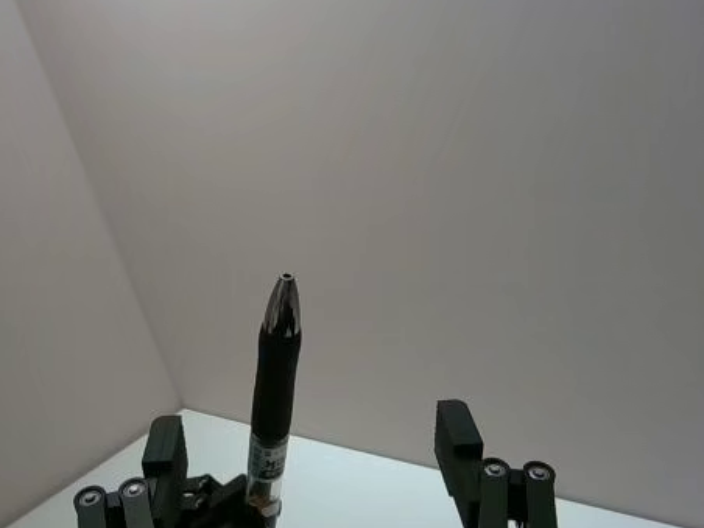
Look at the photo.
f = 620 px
### Less than 200 centimeters from the camera: is that where the spot at x=150, y=281 is? Answer yes or no.
yes

### Which of these is closer to the viewer: the spot at x=631, y=130 or the spot at x=178, y=3?
the spot at x=631, y=130

### how about the spot at x=95, y=223, is it farther than 40 centimeters from the camera
Answer yes or no.
yes

### How far are the spot at x=388, y=239 and the spot at x=631, y=130 from each other in cm?
23.8 centimeters

### Range to the spot at x=313, y=103 in cm?
57.5 centimeters

### Camera distance of the spot at x=407, y=142 in cm?
53.0 centimeters

